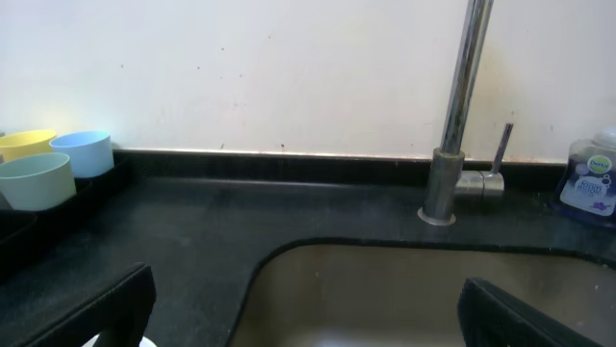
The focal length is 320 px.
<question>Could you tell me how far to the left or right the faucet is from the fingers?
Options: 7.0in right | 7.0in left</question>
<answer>7.0in right</answer>
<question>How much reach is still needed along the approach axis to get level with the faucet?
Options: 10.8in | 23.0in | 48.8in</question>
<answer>10.8in</answer>
